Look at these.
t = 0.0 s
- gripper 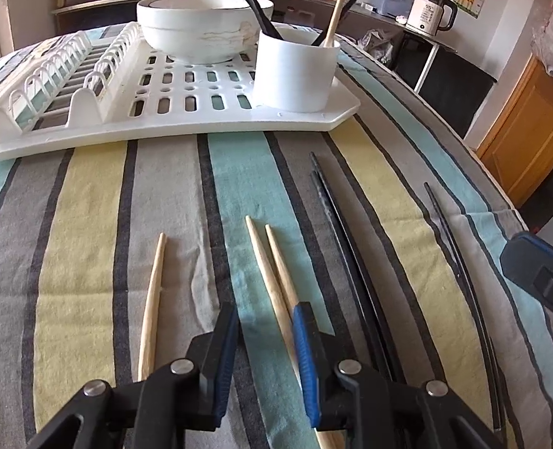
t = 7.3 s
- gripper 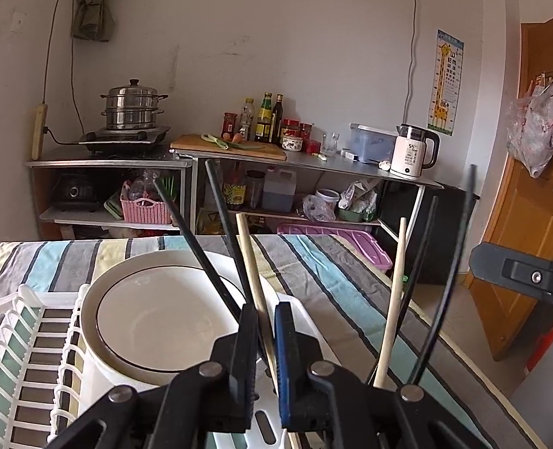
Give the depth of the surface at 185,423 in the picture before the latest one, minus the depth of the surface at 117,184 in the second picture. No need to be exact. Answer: -108 cm
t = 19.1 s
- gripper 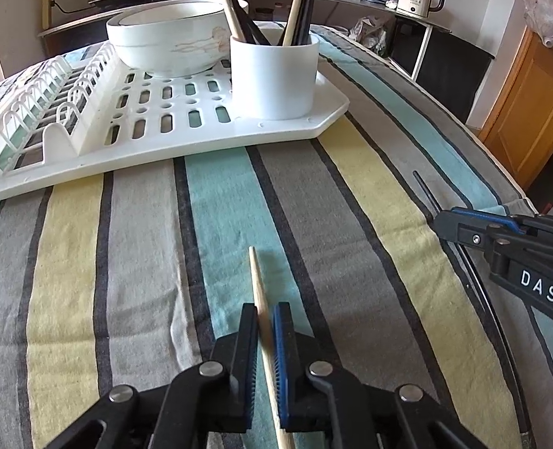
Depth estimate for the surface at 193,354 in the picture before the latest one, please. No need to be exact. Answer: 20 cm
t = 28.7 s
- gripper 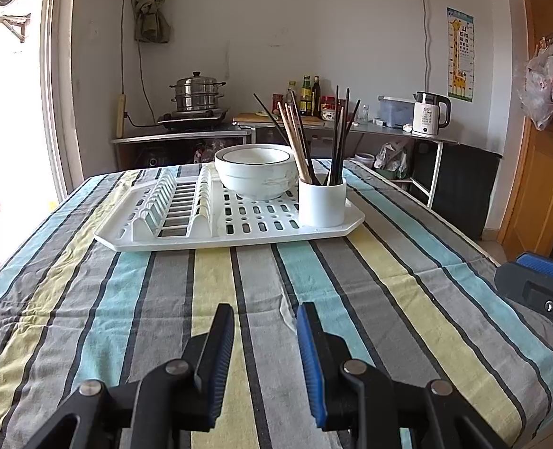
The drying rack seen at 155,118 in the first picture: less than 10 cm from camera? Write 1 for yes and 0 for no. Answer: 0
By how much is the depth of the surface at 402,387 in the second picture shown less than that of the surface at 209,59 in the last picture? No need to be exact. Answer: 152 cm
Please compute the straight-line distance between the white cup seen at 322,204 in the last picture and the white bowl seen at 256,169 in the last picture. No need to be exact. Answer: 12 cm
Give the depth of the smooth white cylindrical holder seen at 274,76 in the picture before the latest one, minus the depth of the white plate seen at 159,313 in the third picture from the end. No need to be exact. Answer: -4 cm
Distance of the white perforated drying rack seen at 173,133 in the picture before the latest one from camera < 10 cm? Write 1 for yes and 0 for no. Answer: 0
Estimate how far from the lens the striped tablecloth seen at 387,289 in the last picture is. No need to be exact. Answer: 30 cm
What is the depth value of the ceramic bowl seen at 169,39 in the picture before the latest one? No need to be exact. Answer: 21 cm
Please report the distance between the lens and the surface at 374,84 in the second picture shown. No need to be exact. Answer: 145 cm
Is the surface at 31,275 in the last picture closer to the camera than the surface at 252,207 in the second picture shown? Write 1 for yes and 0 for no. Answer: 1
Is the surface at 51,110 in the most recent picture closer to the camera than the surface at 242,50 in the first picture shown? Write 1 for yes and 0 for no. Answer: 0
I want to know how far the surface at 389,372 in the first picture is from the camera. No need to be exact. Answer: 12 cm
